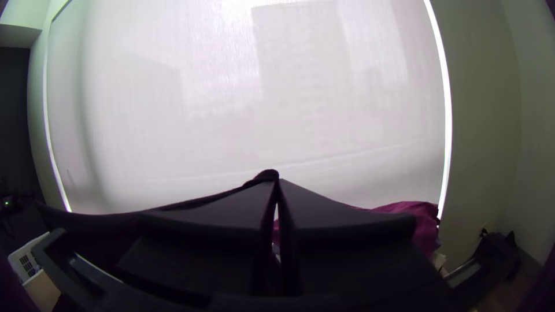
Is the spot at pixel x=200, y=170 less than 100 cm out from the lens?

Yes

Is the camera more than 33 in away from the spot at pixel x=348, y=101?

No

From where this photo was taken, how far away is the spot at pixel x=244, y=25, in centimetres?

It's about 47.7 cm away.

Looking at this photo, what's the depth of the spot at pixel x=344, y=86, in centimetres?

Close to 50.2 cm.

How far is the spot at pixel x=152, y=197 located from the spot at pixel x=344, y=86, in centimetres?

approx 70.2 cm

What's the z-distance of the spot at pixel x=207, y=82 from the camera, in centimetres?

The depth is 50.3 cm.

